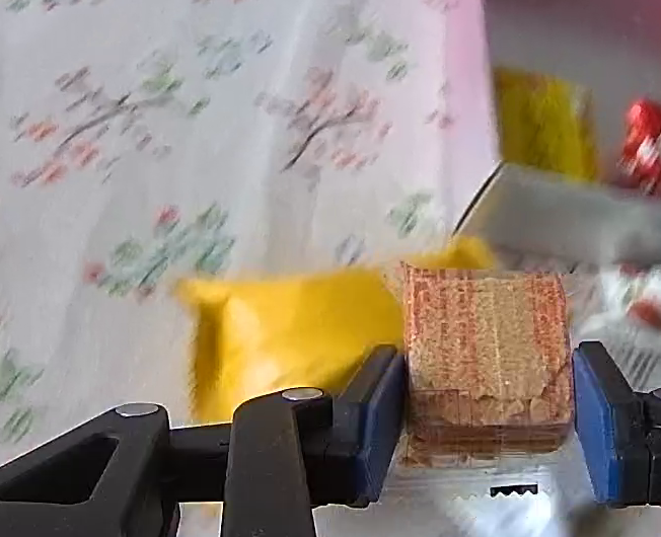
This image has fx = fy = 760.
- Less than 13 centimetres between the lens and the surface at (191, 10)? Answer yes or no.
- No.
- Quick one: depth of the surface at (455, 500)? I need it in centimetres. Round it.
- Around 24 centimetres.
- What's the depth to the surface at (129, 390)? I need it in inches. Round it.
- Around 9 inches.
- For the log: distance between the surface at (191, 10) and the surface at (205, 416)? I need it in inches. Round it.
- Around 7 inches.
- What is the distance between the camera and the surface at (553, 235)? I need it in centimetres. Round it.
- Around 28 centimetres.
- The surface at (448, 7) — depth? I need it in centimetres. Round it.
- Around 34 centimetres.
